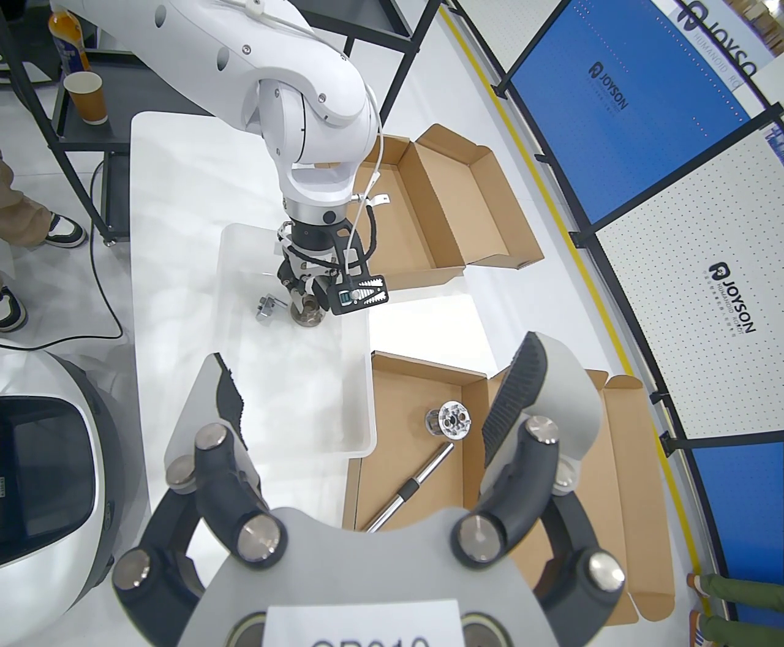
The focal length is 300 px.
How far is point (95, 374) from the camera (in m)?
0.832
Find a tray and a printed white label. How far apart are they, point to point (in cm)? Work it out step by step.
Tray: pixel (303, 383), depth ≈ 44.0 cm
Printed white label: pixel (404, 623), depth ≈ 4.7 cm
Gap across the image ≈ 12.3 cm
Depth gap = 44.0 - 4.7 = 39.3 cm
Total distance = √(gap across the image² + depth gap²) = √(12.3² + 39.3²) = 41.2 cm
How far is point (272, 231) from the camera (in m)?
0.407
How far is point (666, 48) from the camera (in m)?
1.358
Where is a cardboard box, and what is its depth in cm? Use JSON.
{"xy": [453, 214], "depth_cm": 63.8}
